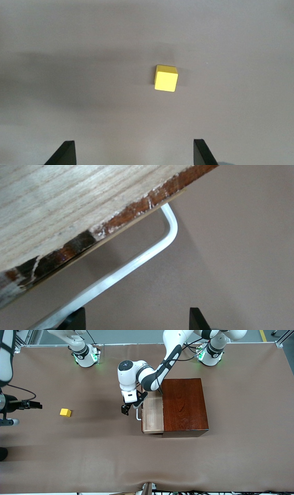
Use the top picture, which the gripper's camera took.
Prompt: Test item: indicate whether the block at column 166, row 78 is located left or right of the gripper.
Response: right

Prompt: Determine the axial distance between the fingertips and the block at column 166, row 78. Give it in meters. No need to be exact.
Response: 0.32

